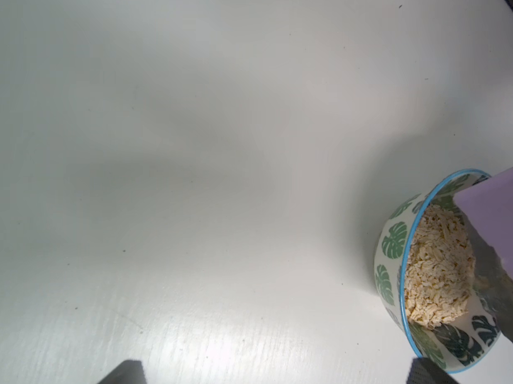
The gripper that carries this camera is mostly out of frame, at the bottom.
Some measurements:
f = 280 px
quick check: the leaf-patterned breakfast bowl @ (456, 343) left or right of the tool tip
Right.
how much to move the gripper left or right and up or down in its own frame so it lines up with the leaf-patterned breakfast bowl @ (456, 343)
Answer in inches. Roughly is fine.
5 in right; 3 in down.
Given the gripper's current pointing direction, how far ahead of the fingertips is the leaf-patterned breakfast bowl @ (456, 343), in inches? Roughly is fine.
3 in.
